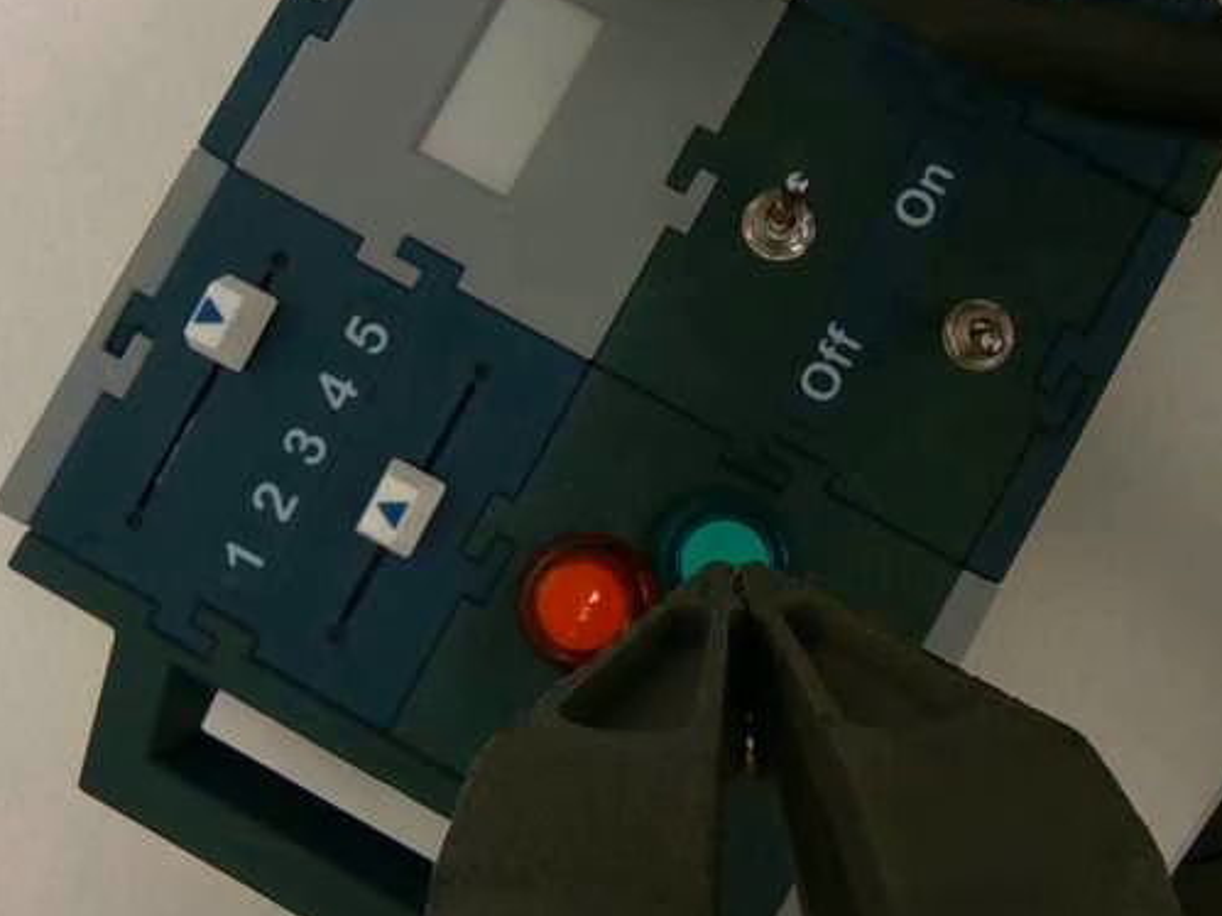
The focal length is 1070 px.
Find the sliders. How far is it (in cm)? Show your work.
Position in the image: (397, 513)
Opposite edges: (380, 547), (420, 468)
Apparent span = √((420 - 380)² + (547 - 468)²) = 89 px
Real span ≈ 2.0 cm
Distance from the camera = focal length · real span / apparent span = 1070 · 2.0 / 89 = 24.0 cm
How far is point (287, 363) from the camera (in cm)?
25.3
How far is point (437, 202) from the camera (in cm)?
25.5
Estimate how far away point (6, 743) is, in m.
0.338
